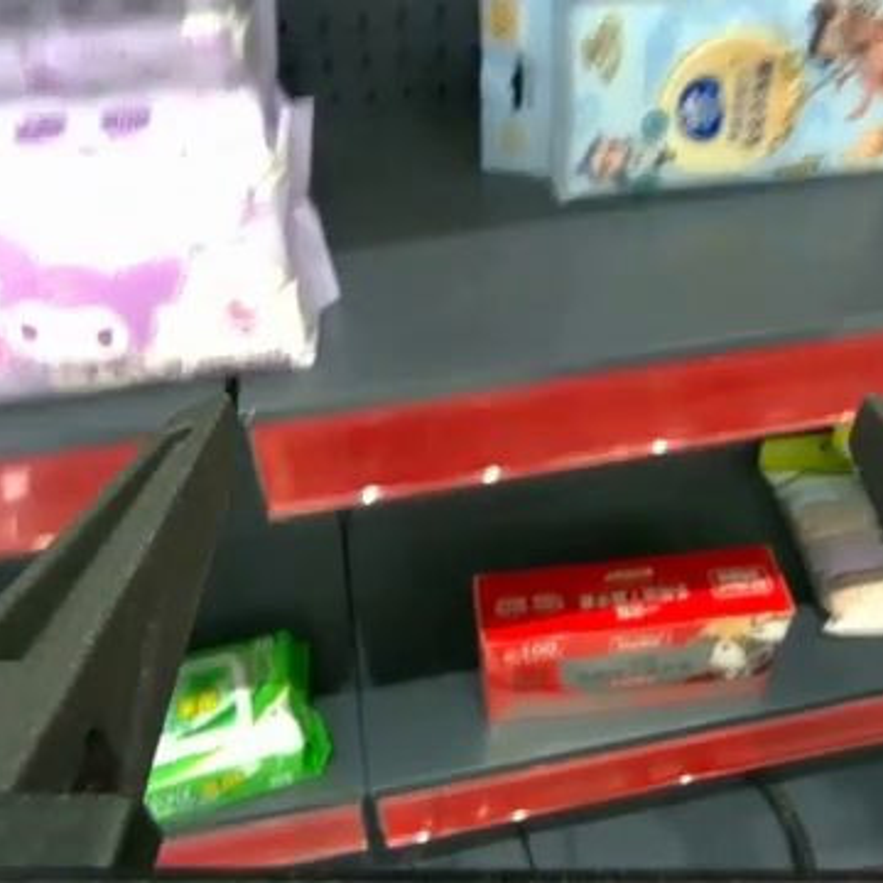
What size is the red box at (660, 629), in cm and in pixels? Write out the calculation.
Real size ≈ 23.5 cm
Opposite edges: (481, 649), (791, 616)
Size in the image = √((791 − 481)² + (649 − 616)²) = 312 px
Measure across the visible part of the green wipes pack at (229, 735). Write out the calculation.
Real size ≈ 11.8 cm
Opposite edges: (205, 654), (247, 795)
Size in the image = √((247 − 205)² + (795 − 654)²) = 147 px
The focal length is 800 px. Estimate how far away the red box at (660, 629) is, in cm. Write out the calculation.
Depth = focal length × real size / size in the image = 800 × 23.5 / 312 = 60.3 cm
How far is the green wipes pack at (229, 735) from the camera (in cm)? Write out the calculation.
Depth = focal length × real size / size in the image = 800 × 11.8 / 147 = 64.2 cm
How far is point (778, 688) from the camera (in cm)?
68.5
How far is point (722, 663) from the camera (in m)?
0.638
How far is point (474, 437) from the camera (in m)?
0.351
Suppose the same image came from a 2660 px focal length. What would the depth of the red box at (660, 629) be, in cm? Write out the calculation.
Depth = focal length × real size / size in the image = 2660 × 23.5 / 312 = 200.4 cm
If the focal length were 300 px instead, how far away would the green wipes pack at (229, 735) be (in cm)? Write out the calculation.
Depth = focal length × real size / size in the image = 300 × 11.8 / 147 = 24.1 cm
